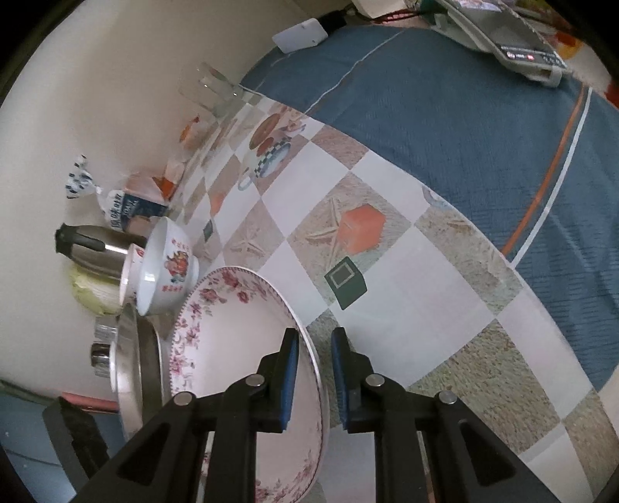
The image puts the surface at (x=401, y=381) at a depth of 10.1 centimetres.
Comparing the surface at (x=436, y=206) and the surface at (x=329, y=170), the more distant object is the surface at (x=329, y=170).
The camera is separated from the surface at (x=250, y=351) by 16.5 centimetres.
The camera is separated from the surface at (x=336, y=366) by 9.0 centimetres.
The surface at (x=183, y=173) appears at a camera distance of 41.3 centimetres.
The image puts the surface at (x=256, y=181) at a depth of 21.7 centimetres.
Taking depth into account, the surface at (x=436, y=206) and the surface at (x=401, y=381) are 9.0 centimetres apart.
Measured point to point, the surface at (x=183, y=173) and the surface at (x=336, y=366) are 49.5 centimetres apart.
